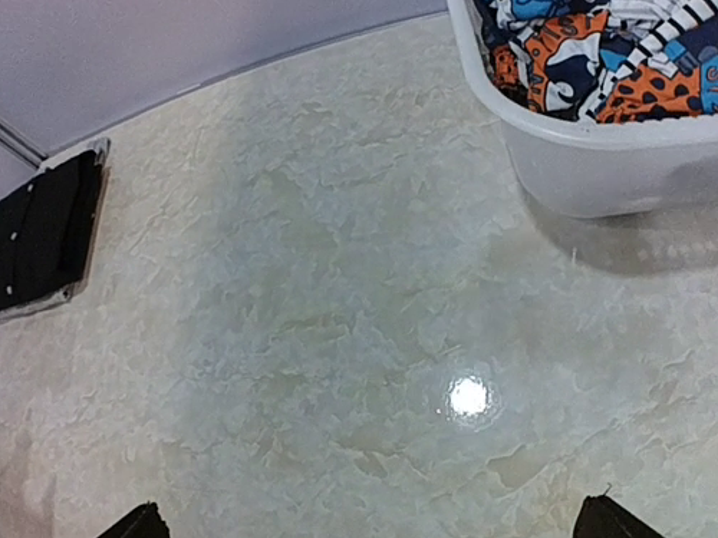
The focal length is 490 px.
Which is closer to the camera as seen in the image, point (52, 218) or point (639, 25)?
point (639, 25)

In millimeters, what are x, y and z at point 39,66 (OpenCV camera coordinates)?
(-506, -324, 619)

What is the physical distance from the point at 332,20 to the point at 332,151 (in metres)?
0.216

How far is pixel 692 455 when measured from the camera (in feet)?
0.906

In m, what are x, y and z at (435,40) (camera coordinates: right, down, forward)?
(0.089, -0.268, 0.528)

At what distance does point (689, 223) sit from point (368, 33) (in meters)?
0.438

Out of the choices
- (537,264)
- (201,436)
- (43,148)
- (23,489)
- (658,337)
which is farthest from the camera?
(43,148)

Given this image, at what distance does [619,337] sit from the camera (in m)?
0.332

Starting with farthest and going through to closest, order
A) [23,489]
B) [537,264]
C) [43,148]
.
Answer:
1. [43,148]
2. [23,489]
3. [537,264]

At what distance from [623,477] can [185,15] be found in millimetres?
699

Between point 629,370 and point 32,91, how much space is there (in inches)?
35.66

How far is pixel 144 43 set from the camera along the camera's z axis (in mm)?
607

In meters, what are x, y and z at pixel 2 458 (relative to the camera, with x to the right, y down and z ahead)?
(-0.499, 0.258, 0.521)

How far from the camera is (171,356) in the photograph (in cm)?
47.5

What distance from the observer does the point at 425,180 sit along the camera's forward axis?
1.484 ft

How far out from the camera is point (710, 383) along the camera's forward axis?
29.1 cm

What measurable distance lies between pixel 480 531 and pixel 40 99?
87.5cm

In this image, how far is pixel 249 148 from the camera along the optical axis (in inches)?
22.05

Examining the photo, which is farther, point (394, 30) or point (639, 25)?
point (394, 30)

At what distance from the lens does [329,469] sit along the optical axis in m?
0.371

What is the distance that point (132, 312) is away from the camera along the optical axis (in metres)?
0.523

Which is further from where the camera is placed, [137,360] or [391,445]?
[137,360]

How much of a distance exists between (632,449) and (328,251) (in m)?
0.312
